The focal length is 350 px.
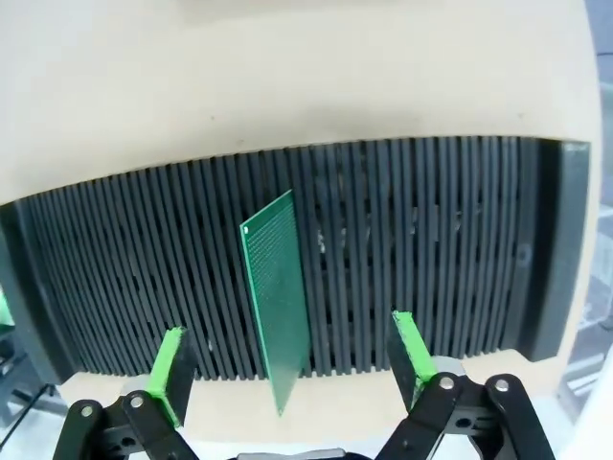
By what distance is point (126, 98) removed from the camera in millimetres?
219

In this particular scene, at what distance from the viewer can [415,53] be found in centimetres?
20.6

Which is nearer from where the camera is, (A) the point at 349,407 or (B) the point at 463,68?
(B) the point at 463,68

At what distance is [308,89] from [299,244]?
4.13 inches

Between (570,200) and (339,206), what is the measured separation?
165mm

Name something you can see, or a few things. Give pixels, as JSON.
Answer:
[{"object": "green BCB", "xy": [278, 298]}]

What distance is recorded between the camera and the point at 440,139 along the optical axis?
0.206 meters

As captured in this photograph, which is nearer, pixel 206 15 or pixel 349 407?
pixel 206 15

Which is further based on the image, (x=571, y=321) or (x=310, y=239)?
(x=571, y=321)

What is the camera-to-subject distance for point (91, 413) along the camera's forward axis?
0.076 meters

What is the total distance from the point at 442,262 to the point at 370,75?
138 millimetres

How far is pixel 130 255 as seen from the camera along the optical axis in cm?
23.7

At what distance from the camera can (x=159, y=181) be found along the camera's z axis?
22.0 cm

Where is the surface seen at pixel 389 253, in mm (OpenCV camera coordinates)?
(55, 10, 231)

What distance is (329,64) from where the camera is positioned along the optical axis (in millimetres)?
212

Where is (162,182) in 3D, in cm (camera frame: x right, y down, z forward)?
(-9.9, -3.8, 21.8)

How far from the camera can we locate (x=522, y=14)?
0.188 m

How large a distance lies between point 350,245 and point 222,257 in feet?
0.289
